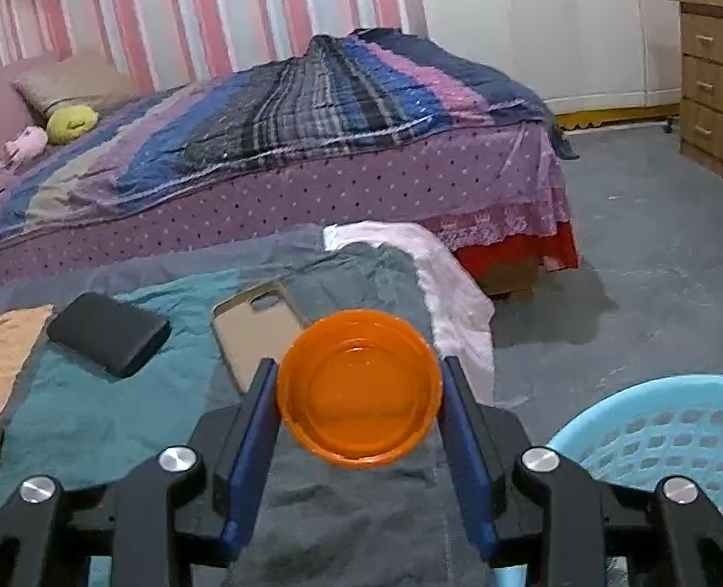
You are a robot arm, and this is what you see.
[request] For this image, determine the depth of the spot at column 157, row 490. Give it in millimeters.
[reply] The spot at column 157, row 490 sits about 69 mm away.
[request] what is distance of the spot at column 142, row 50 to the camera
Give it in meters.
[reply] I'd say 2.486 m.
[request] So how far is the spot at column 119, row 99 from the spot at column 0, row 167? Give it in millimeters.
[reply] 1106 mm
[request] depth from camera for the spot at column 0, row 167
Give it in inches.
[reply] Close to 58.3 in.
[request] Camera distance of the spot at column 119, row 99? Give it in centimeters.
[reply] It's about 238.8 cm away.
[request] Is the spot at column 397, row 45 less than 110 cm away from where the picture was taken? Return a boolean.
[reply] false
